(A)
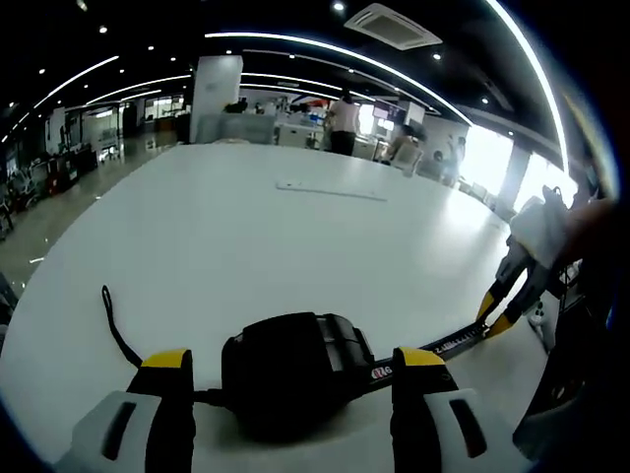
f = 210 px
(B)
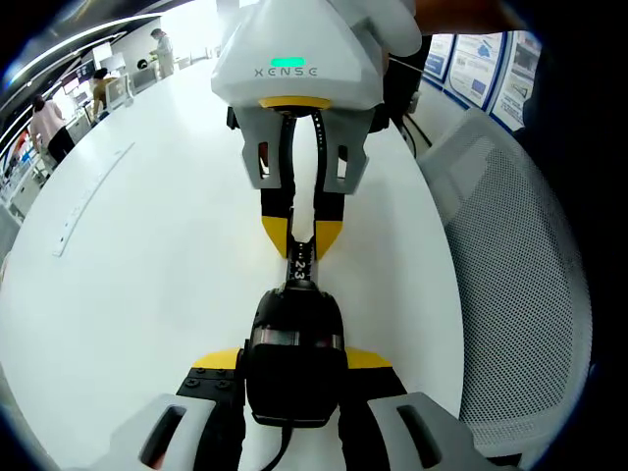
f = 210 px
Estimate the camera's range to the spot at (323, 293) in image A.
8.7 inches

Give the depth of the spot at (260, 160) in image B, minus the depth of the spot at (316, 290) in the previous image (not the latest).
-3.5 inches

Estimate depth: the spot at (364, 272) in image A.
10.3 inches

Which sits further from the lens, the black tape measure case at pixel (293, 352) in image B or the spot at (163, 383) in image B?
the spot at (163, 383) in image B

